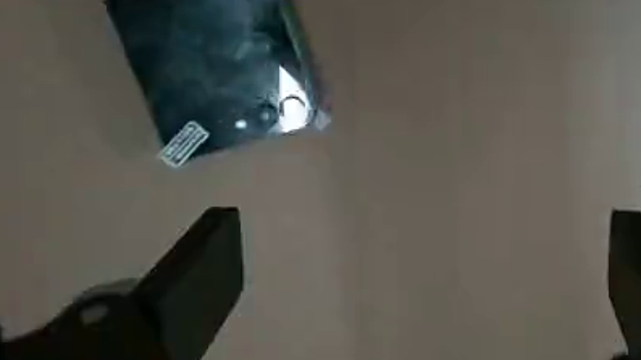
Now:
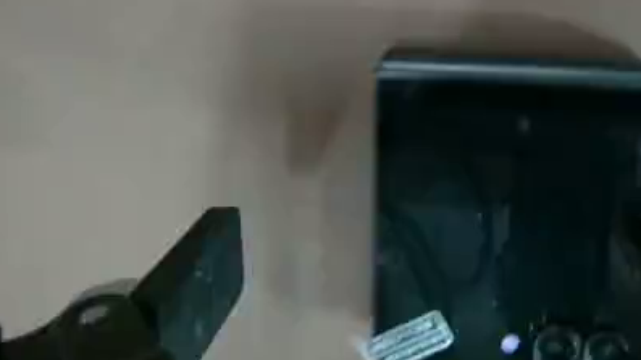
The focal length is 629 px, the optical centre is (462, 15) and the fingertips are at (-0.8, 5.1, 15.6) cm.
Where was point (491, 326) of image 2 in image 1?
[227, 117]
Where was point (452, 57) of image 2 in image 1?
out of view
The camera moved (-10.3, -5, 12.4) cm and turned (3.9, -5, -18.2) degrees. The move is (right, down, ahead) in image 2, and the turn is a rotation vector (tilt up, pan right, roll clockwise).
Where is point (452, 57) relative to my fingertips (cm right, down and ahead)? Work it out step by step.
Match in image 1: out of view, so can't triangulate
Depth by eye ≈ 15.4 cm
Right of the camera = (x − centre x) × depth / focal length = (452 − 462) × 15.4 / 629 = -0.2 cm
Down from the camera = (y − centre y) × depth / focal length = (57 − 15) × 15.4 / 629 = 1.0 cm
From the fingertips = (right, down, depth) − fingertips = (-0.2, 1.0, 15.4) − (-0.8, 5.1, 15.6) = (0.6, -4.1, -0.2) cm
Would the fingertips close on that exact spot? no
